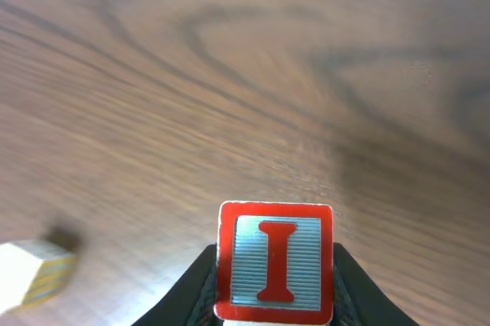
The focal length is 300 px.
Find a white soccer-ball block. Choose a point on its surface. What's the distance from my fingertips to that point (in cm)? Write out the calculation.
Where the fingertips would meet: pixel (268, 267), depth ~ 9.5 cm
White soccer-ball block: pixel (20, 274), depth ~ 17.8 cm
Forward = object depth - fingertip depth = 17.8 - 9.5 = 8.3 cm
Right of the fingertips ~ -14.8 cm
Down from the fingertips ~ 3.5 cm
Distance = sqrt(forward**2 + right**2 + down**2) = sqrt(8.3**2 + (-14.8)**2 + 3.5**2) = 17.3 cm
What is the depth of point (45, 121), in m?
0.237
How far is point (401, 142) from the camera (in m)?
0.198
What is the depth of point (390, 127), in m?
0.202
